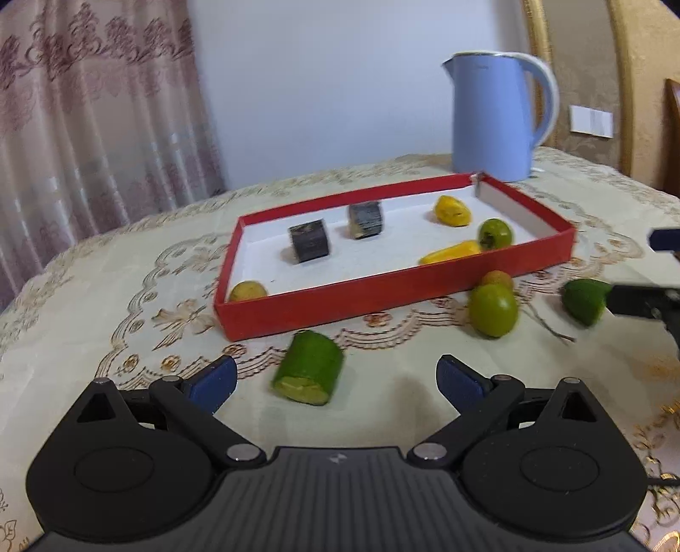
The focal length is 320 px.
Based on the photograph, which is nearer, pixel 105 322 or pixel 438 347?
pixel 438 347

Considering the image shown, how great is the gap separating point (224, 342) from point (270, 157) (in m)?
1.174

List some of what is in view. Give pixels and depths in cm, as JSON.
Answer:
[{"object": "green cut chunk", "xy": [309, 368], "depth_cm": 16.0}]

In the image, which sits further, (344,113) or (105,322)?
(344,113)

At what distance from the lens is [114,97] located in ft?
2.272

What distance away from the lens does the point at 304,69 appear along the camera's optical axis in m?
1.023

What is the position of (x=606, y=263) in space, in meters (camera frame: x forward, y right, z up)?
(0.236, 0.273, 0.019)

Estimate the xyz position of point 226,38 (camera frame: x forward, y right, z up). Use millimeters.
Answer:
(956, -456, 1000)

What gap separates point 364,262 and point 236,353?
14.3cm

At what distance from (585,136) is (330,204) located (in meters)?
0.983

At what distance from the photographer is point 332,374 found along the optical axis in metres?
0.168

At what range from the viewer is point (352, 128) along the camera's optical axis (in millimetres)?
1136

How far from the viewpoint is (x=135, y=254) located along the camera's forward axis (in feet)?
1.389

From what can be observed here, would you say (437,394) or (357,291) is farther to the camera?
(357,291)

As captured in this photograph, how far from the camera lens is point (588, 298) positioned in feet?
0.572

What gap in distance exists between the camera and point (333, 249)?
1.056 ft

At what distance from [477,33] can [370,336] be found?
114.6cm

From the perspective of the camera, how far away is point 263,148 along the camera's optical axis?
3.999 ft
